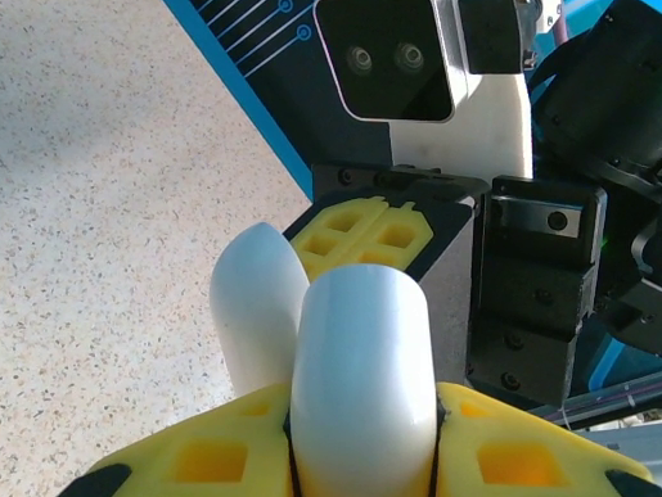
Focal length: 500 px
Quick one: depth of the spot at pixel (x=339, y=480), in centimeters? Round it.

6 centimeters

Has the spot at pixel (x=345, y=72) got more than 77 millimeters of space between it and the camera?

yes

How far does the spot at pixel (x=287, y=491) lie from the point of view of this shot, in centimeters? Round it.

6 centimeters

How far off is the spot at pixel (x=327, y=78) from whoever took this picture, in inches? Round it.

24 inches

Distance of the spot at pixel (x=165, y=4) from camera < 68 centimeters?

yes

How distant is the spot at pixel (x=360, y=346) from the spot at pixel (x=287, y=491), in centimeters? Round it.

2 centimeters

